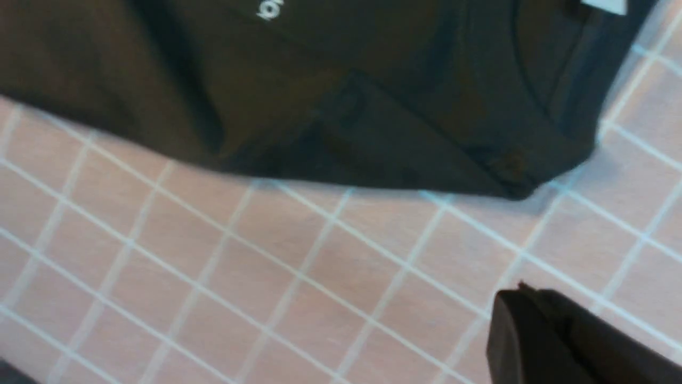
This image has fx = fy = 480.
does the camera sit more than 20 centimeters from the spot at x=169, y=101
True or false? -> true
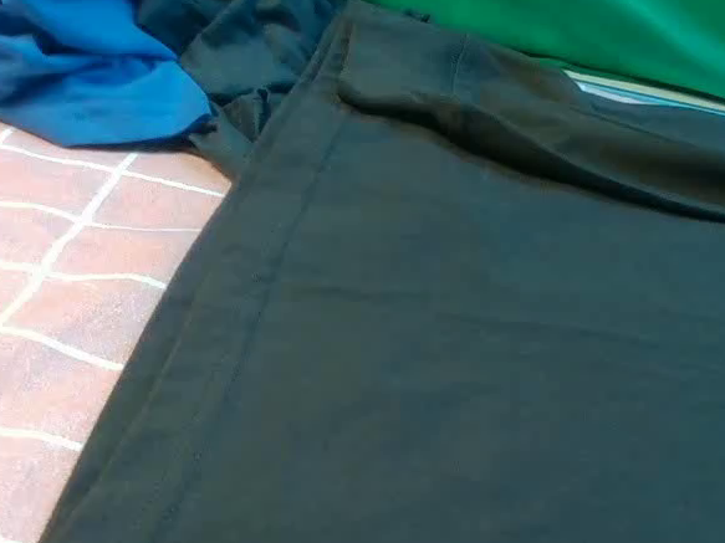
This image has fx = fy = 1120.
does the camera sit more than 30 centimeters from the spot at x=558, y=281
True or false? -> true
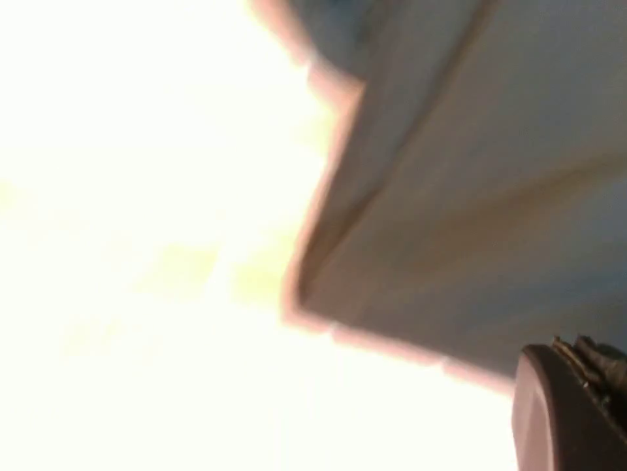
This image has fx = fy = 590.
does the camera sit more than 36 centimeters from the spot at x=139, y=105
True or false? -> false
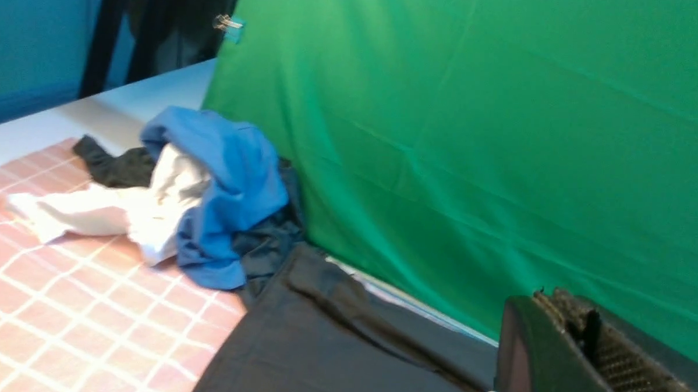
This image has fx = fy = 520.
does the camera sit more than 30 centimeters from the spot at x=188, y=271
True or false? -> true
